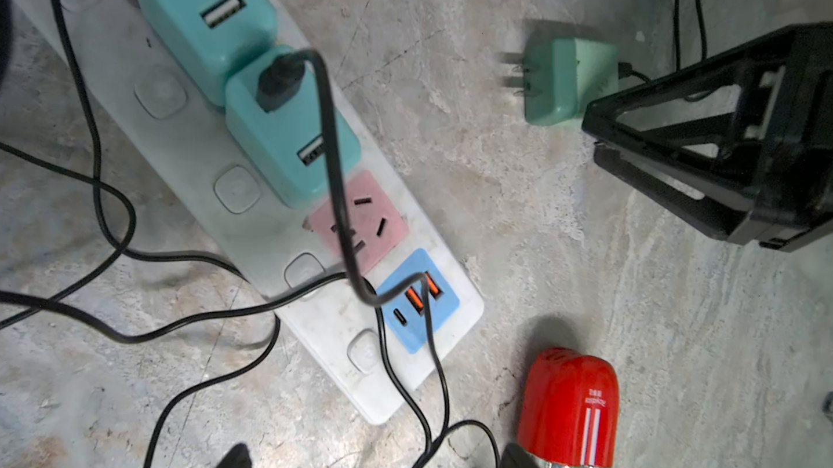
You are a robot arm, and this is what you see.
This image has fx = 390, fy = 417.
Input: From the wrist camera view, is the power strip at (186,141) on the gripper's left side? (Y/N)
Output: Y
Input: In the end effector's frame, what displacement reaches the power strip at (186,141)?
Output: 7.1 cm left, 5.1 cm up, 8.5 cm forward
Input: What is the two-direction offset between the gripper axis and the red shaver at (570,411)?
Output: 10.5 cm right, 8.5 cm down
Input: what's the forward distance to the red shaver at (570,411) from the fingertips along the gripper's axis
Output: 8.5 cm
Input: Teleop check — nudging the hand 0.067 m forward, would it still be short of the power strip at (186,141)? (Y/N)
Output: Y
